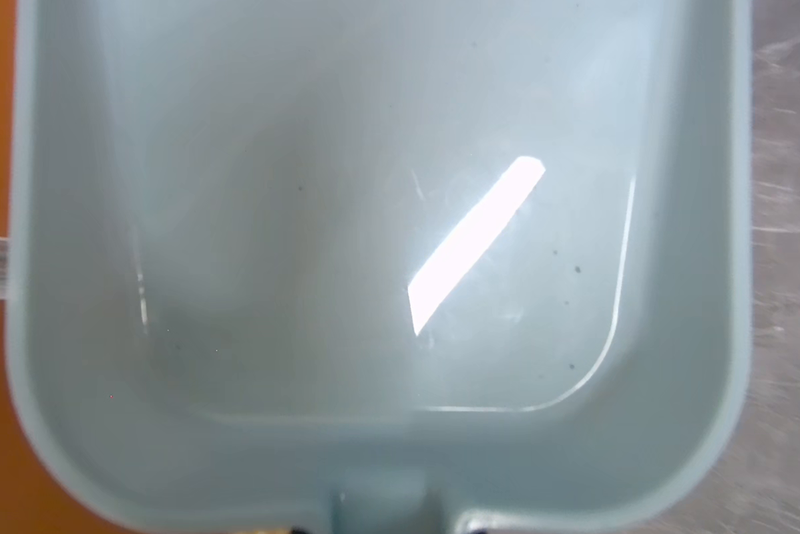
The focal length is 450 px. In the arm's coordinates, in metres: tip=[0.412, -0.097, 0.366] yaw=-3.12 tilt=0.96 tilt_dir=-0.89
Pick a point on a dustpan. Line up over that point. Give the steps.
Dustpan: at (371, 159)
Spot straight below the gripper: (384, 499)
Error right in the image ≈ 0.008 m (as if seen from straight overhead; perspective puts the point's pixel left of the landing spot)
Error up in the image ≈ 0.065 m
Image right, in the arm's axes = (cos(yaw), sin(yaw)) = (cos(-3.12), sin(-3.12)) = (-1.000, -0.022)
Image up, in the arm's axes = (-sin(yaw), cos(yaw)) = (0.022, -1.000)
Move = error right × image right + error up × image up = 0.008 × (-1.000, -0.022) + 0.065 × (0.022, -1.000) = (-0.007, -0.065) m
Target = tip + move = (0.412, -0.097) + (-0.007, -0.065) = (0.405, -0.162) m
Distance to move = √((-0.007)² + (-0.065)²) = 0.065 m
Lined up before the move (within 0.02 m)? 0.065 ≥ 0.02, so no
